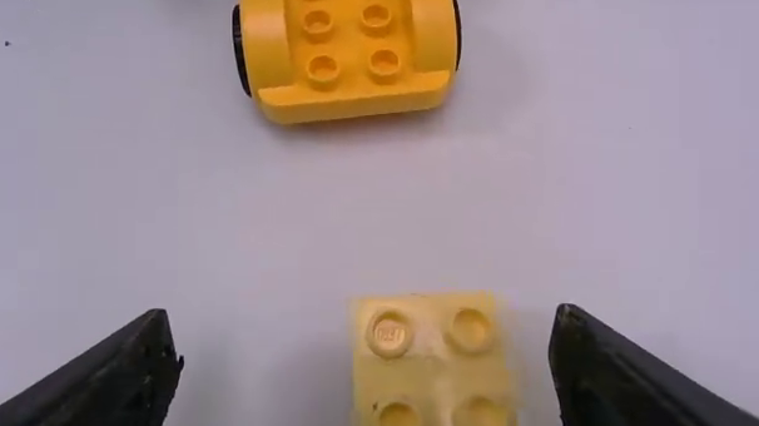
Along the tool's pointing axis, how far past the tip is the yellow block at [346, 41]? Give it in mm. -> 64 millimetres
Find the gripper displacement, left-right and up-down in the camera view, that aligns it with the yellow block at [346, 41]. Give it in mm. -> left by 5 millimetres, then up by 42 millimetres
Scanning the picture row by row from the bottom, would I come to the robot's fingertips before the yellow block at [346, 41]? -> yes
